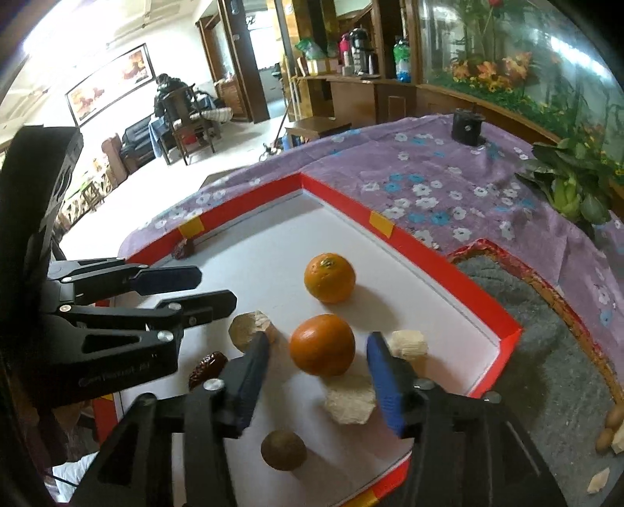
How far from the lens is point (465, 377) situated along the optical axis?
0.117 meters

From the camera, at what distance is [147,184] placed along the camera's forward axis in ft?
7.782

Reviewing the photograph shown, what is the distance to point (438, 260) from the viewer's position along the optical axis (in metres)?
0.151

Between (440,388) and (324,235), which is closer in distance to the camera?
(440,388)

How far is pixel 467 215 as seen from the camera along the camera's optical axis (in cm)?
21.6

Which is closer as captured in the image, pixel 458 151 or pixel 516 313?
pixel 516 313

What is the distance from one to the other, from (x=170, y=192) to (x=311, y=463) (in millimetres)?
2580

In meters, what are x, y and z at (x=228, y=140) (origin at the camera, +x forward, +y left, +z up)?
(2.685, 1.142, 1.816)

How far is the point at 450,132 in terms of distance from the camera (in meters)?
0.365

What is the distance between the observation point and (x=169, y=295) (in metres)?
0.186

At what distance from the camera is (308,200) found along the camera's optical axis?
0.255m

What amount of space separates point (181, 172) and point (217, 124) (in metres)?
1.011

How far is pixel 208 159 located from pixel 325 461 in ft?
9.724

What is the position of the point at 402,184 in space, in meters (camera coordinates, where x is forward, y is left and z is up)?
(0.262, -0.107, 0.112)

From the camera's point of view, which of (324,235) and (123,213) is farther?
(123,213)

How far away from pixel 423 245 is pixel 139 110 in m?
4.800

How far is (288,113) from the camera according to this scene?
1871 millimetres

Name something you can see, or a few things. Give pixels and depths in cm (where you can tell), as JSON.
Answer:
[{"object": "orange", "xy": [322, 344], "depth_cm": 10.9}, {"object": "brown round fruit", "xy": [284, 449], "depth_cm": 9.2}, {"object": "dark red date", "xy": [183, 250], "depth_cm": 21.0}, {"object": "grey mat", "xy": [546, 351]}]
